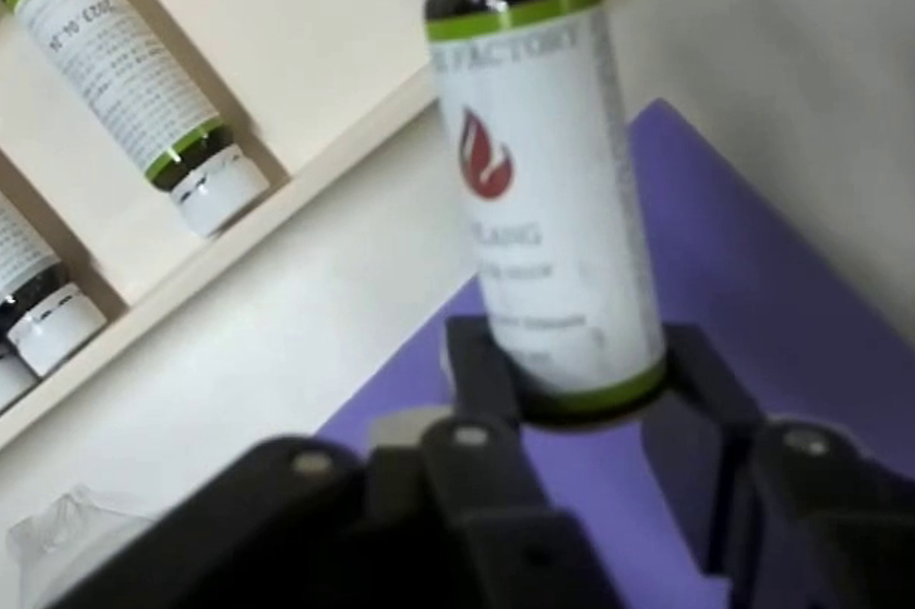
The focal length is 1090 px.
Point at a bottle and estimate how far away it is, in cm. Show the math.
Location: (557, 191)
Endpoints: (452, 147), (623, 114)
Size in the image = sqrt((623 - 452)^2 + (147 - 114)^2) = 174 px
Actual size: about 2.3 cm
Depth = focal length * actual size / size in the image = 1090 * 2.3 / 174 = 14.4 cm
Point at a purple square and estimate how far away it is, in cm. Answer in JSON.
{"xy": [751, 253], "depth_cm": 27.6}
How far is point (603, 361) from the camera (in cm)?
15.1
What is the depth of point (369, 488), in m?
0.12
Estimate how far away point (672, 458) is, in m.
0.16
